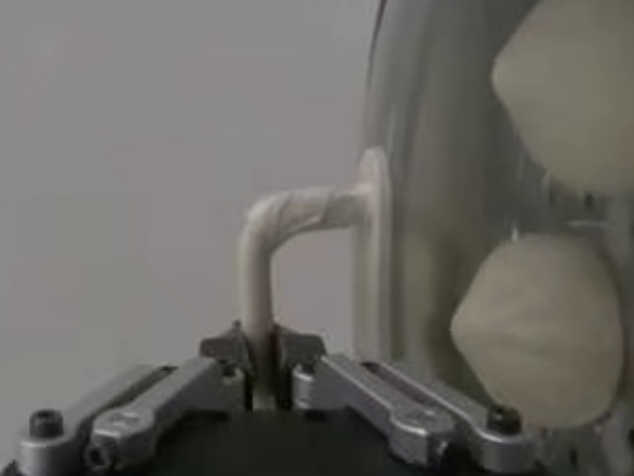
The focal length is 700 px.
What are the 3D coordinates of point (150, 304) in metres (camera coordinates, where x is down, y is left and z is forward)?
(0.053, 0.134, 0.546)

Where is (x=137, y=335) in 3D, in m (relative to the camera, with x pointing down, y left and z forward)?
(0.078, 0.143, 0.543)

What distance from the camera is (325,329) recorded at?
1.932ft

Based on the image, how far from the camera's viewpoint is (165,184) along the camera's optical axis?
0.549 meters

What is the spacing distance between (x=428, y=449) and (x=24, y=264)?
45.1 cm

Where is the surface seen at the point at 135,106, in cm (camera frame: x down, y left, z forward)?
(-10.7, 14.8, 54.6)

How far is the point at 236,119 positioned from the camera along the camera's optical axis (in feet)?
1.836

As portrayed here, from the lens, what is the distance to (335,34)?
0.574 metres

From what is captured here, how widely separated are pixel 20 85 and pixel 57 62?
0.036 metres

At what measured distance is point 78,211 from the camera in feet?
1.763

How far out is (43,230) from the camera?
532 millimetres

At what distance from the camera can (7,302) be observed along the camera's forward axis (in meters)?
0.525

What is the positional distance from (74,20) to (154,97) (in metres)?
0.093

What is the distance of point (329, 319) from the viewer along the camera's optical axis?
589 mm

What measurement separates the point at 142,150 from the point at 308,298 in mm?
183

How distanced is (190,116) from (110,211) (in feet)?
0.330

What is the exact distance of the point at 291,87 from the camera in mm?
567

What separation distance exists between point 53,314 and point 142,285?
0.074m
